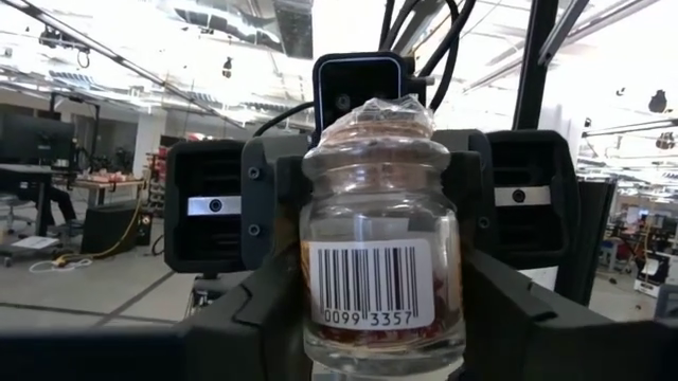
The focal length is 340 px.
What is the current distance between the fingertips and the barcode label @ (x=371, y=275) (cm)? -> Something like 4 centimetres.
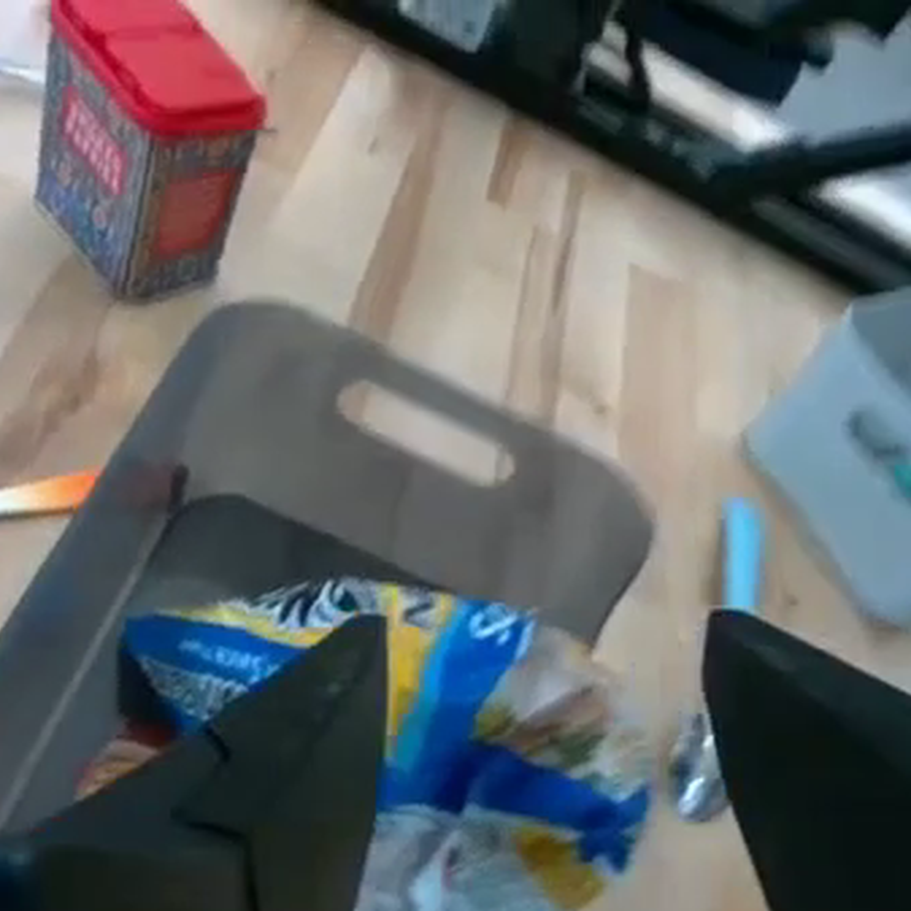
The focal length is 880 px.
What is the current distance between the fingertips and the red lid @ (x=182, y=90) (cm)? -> Something like 24 centimetres.
